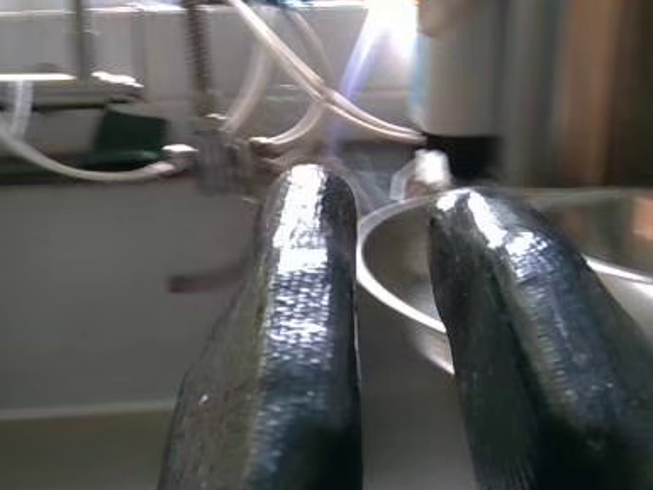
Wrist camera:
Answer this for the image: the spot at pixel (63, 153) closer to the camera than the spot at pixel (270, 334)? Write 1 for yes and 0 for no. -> 0
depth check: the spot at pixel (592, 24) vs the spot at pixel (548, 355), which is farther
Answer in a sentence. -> The farther one is the spot at pixel (592, 24).
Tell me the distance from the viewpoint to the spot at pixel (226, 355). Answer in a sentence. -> The depth is 64 millimeters.
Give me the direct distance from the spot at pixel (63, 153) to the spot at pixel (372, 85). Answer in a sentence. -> That's roughly 279 millimeters.
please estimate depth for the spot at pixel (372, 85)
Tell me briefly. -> Somewhere near 591 millimeters.
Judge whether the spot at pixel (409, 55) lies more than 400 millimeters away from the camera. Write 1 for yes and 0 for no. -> 1
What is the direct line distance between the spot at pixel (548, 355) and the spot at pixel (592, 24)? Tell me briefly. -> Just about 372 millimeters.
